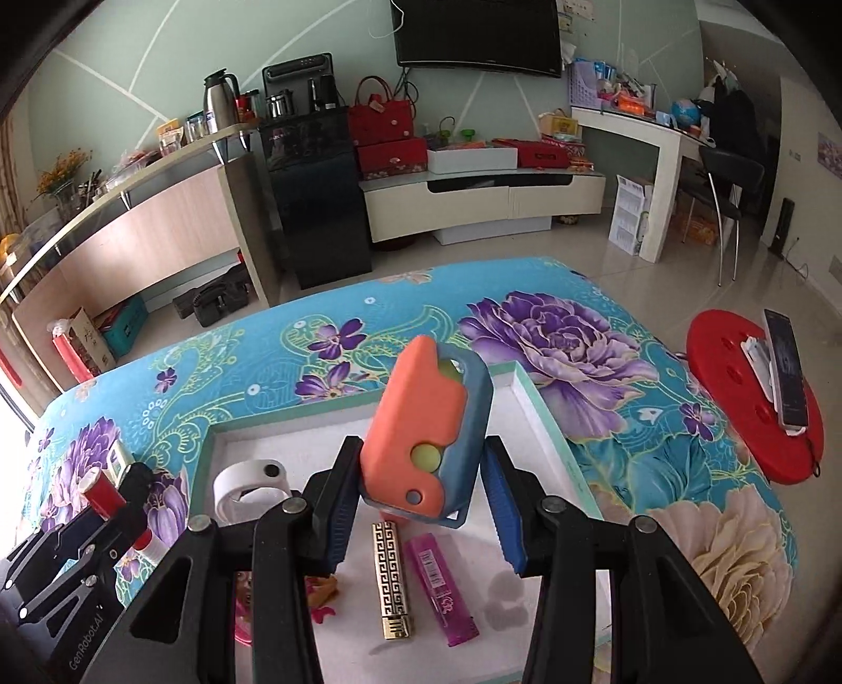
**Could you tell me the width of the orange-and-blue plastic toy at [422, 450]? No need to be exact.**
About 4 centimeters

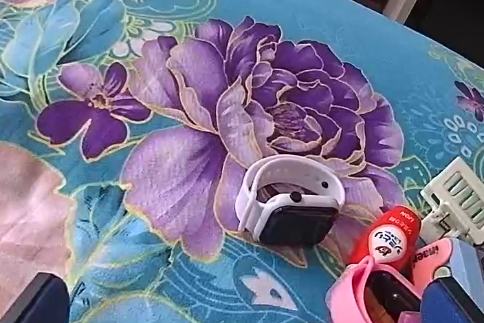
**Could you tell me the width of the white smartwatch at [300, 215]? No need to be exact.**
About 5 centimeters

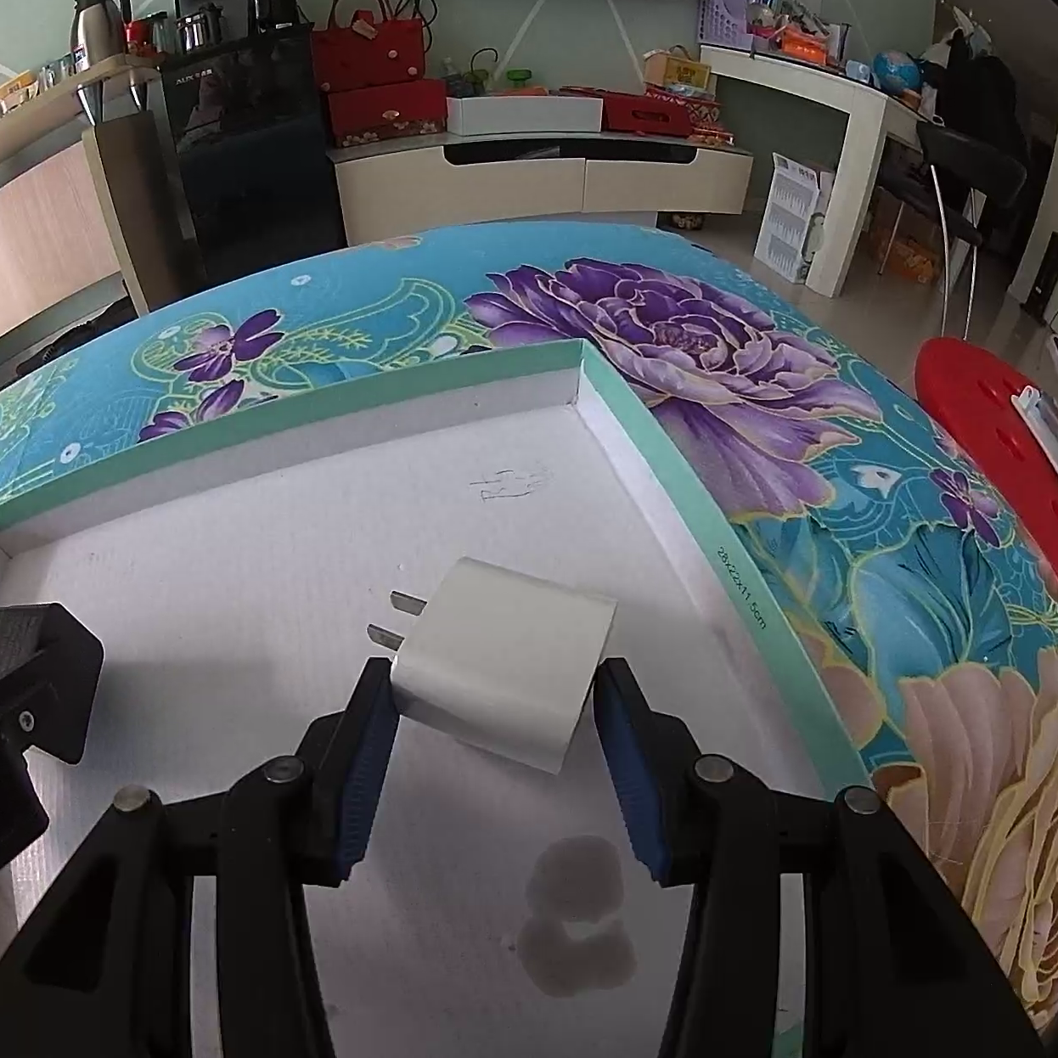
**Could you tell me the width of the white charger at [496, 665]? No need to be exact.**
About 4 centimeters

